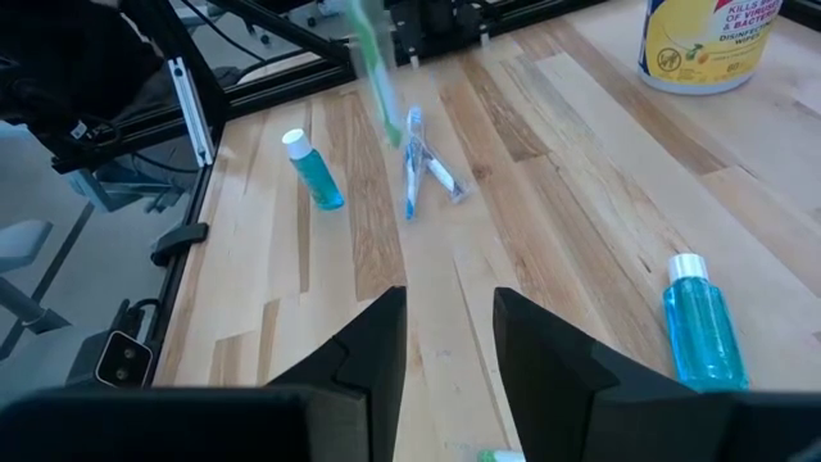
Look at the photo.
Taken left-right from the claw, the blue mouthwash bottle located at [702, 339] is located 16.5cm right.
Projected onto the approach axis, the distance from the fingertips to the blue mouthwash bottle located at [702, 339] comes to 11.6cm.
